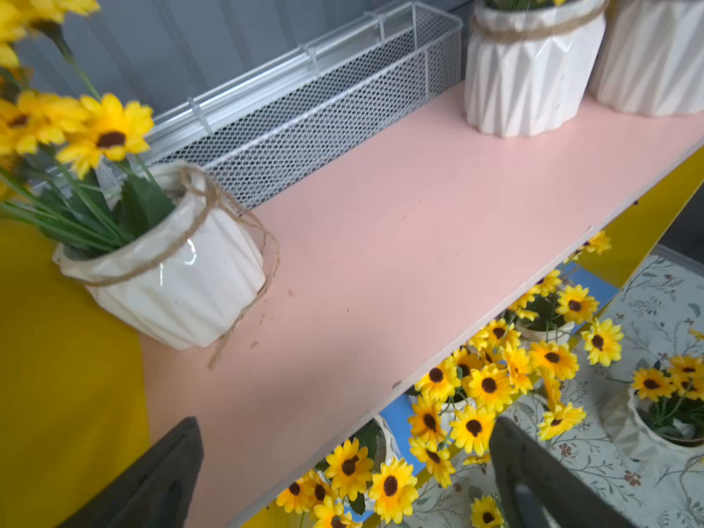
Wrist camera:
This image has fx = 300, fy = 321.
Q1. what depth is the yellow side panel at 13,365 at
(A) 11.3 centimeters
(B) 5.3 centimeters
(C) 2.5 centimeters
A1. A

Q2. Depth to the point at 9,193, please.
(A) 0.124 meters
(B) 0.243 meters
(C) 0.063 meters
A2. A

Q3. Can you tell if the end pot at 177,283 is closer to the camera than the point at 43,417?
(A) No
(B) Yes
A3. A

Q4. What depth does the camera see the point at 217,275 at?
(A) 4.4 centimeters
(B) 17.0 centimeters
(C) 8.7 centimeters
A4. B

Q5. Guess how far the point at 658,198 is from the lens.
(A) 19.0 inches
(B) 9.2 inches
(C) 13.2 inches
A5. C

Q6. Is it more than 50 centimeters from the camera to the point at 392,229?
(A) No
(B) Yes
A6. A

